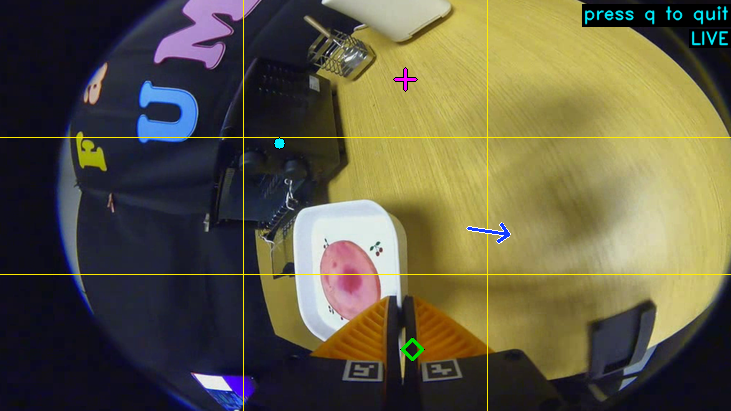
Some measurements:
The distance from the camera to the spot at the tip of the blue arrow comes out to 17.0 centimetres.
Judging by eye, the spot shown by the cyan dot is 28.2 centimetres from the camera.
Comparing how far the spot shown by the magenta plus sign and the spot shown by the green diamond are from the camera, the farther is the spot shown by the magenta plus sign.
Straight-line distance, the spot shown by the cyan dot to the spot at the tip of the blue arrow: 28.5 centimetres.
